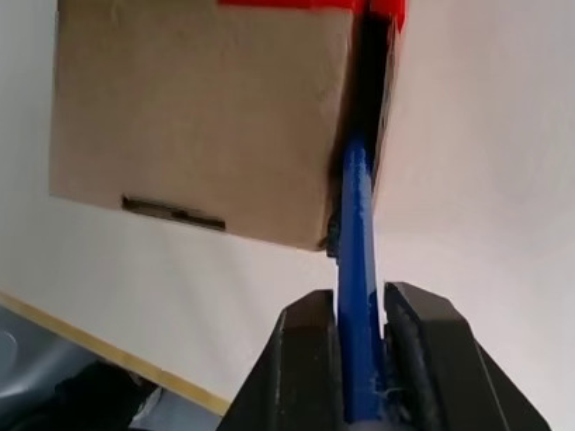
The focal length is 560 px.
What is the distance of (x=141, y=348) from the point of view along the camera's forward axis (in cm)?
25.8

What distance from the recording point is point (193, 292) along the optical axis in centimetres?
24.4

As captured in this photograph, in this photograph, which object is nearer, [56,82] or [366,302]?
[366,302]

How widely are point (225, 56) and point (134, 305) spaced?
0.163 m

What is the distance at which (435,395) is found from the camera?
0.205 feet

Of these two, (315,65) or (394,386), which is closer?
(394,386)

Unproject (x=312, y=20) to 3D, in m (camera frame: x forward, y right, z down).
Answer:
(0.114, 0.005, -0.039)

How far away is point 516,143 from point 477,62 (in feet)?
0.100

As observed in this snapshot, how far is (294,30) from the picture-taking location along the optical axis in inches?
4.56

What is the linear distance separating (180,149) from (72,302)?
170mm

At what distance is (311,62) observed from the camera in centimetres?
11.5

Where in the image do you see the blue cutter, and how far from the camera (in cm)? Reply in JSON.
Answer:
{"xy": [359, 301], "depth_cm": 8.0}

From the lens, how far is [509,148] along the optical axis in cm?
18.6

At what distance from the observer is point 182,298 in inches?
9.71

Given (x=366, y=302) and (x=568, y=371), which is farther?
(x=568, y=371)

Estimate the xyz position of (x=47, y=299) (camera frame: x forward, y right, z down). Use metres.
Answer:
(0.275, -0.115, 0.041)

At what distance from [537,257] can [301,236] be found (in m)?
0.107

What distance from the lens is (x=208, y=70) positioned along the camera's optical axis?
0.408ft
